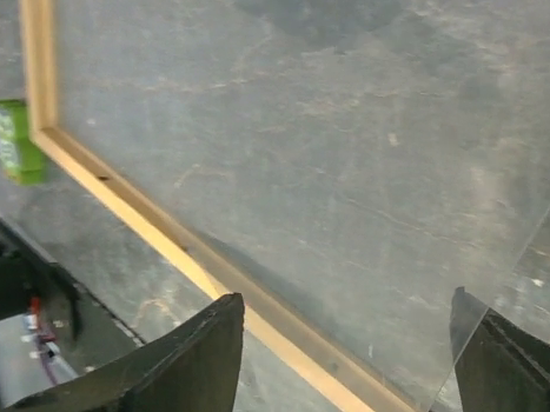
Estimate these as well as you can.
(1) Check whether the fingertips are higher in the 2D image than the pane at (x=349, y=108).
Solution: no
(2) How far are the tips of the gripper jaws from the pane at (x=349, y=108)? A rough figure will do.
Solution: around 10 centimeters
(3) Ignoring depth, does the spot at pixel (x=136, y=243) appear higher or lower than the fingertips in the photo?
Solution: higher
